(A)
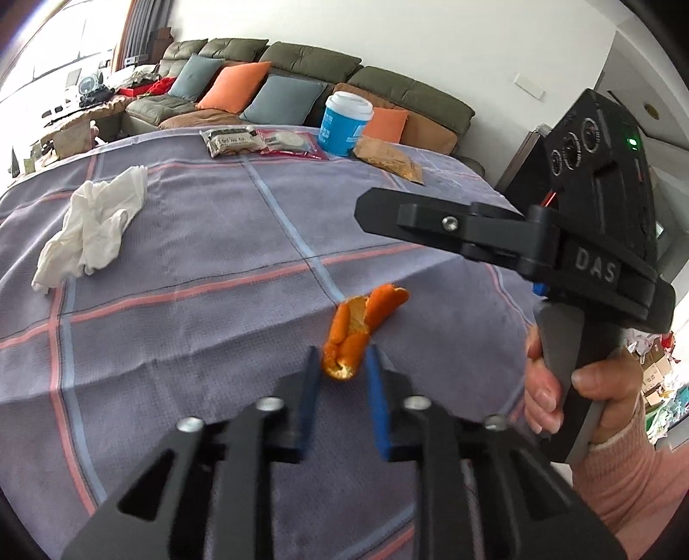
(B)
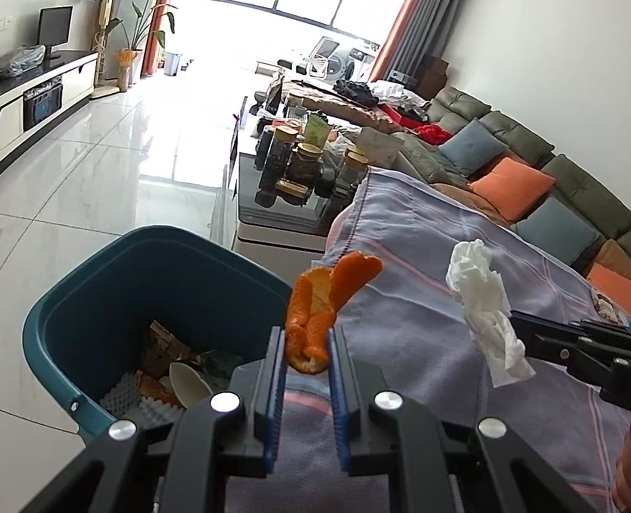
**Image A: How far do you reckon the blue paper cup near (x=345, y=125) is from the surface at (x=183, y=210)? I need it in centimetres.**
About 20.8 centimeters

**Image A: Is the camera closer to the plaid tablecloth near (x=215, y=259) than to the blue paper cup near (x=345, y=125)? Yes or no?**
Yes

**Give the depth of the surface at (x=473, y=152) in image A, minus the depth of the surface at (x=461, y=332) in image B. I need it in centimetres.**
104.0 centimeters

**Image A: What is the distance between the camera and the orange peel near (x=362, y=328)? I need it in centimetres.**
About 13.9 centimeters

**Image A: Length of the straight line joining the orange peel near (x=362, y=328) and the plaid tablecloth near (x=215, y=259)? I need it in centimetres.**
About 9.3 centimeters

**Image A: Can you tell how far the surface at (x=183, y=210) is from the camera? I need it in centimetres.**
About 15.7 centimeters

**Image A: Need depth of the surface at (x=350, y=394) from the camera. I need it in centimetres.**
About 11.9 centimeters

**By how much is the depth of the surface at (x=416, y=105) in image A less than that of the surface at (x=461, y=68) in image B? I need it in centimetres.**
172.9 centimeters

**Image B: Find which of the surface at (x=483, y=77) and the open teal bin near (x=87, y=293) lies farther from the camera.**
The surface at (x=483, y=77)

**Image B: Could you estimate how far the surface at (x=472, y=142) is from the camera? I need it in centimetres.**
About 202.5 centimeters

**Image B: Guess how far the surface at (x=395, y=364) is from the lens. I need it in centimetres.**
About 19.3 centimeters

